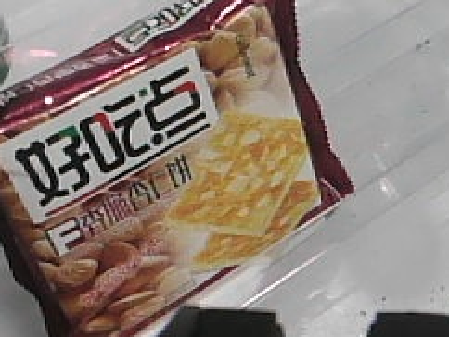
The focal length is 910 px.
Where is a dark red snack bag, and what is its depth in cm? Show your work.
Pixel: (130, 173)
Endpoints: (5, 250), (304, 75)
Apparent size = √((304 - 5)² + (250 - 75)²) = 346 px
Physical size ≈ 13.3 cm
Distance from the camera = focal length · physical size / apparent size = 910 · 13.3 / 346 = 35.0 cm
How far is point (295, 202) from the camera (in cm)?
39.7
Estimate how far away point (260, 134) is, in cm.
36.5
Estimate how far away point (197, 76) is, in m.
0.336
